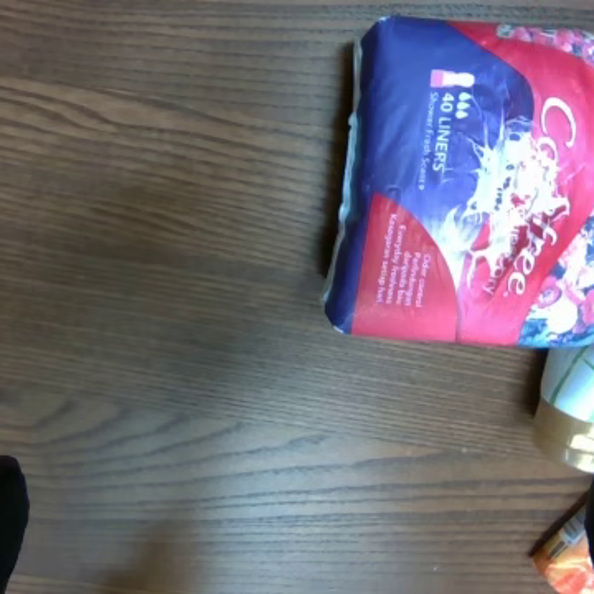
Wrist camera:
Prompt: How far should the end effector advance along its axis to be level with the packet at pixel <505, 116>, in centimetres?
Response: 14.8

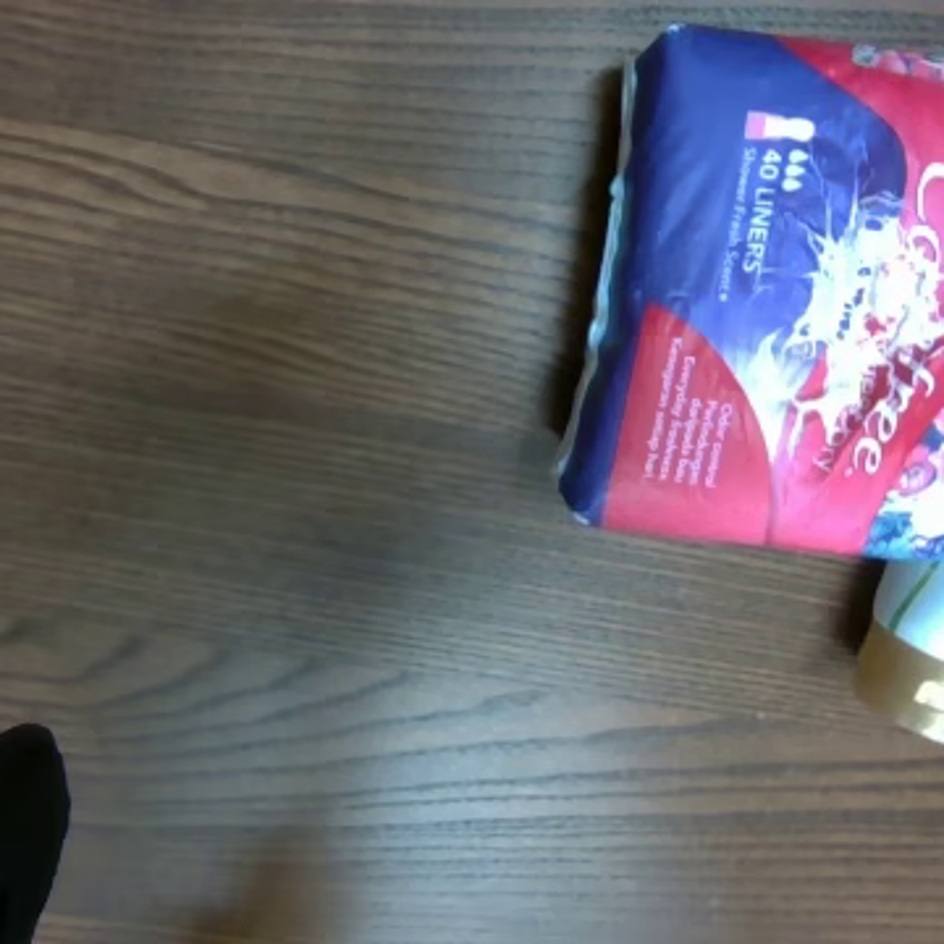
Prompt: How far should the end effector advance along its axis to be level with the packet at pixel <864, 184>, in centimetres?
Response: 14.8

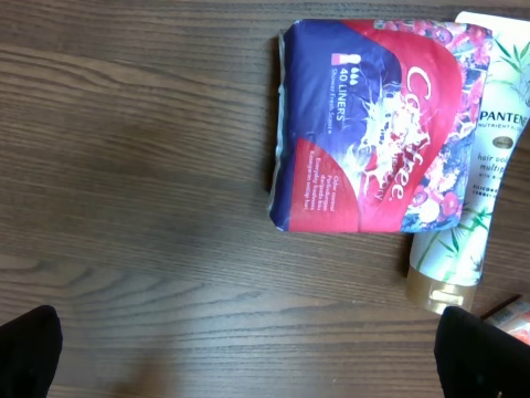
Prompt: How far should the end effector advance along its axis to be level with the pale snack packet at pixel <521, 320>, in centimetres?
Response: 15.6

